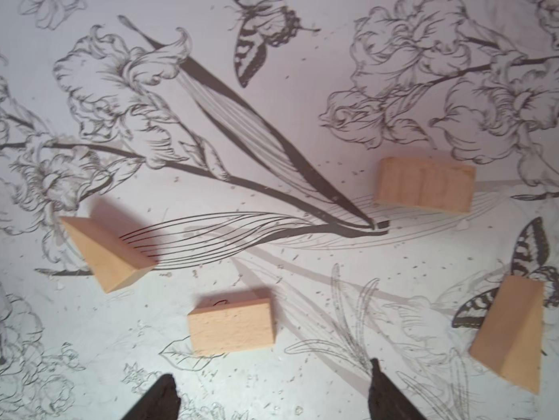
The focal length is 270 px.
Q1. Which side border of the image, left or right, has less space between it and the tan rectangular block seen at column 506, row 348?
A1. right

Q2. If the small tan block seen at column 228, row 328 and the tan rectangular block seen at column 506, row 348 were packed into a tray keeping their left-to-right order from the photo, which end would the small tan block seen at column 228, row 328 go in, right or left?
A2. left

